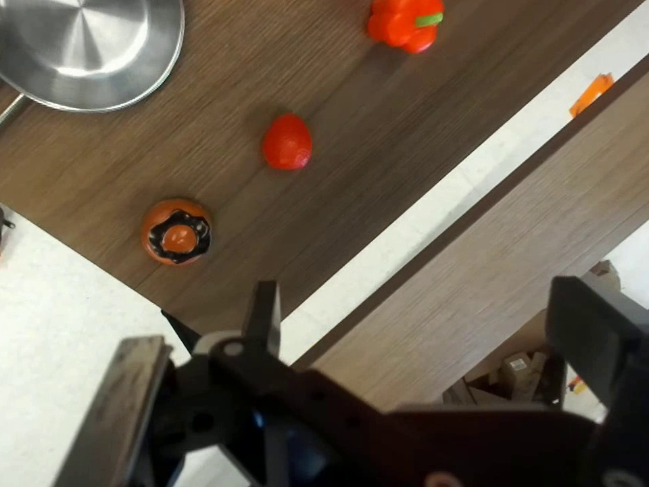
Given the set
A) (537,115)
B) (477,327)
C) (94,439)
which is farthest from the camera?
(537,115)

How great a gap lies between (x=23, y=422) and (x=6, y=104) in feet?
4.05

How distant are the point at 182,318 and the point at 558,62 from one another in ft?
1.49

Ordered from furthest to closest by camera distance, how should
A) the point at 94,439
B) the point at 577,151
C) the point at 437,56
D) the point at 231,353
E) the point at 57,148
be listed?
the point at 437,56 > the point at 577,151 > the point at 57,148 > the point at 231,353 > the point at 94,439

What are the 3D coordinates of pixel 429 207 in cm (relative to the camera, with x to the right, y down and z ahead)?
(29.6, -10.2, 139.6)

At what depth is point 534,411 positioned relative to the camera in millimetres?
98

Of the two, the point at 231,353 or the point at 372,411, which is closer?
the point at 372,411

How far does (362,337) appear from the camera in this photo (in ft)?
1.48

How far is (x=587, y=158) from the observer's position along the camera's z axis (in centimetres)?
41.9

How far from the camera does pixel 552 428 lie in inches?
3.64

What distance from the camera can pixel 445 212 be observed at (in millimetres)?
1422

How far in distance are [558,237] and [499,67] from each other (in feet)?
0.56

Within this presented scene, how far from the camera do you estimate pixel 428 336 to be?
47.4 cm

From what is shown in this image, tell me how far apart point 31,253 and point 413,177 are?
37.17 inches

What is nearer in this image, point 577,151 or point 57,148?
point 57,148

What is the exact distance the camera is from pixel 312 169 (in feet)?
1.51

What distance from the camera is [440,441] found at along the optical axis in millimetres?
84

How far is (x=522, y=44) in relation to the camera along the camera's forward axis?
470 millimetres

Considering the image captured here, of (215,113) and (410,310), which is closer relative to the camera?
(215,113)

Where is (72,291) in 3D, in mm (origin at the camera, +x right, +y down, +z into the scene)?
(-591, 112, 1171)

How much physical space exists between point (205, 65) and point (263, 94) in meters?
0.05

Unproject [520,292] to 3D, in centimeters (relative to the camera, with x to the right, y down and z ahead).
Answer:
(19.0, 4.8, 47.9)

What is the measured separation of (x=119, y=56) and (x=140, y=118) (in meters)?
0.05
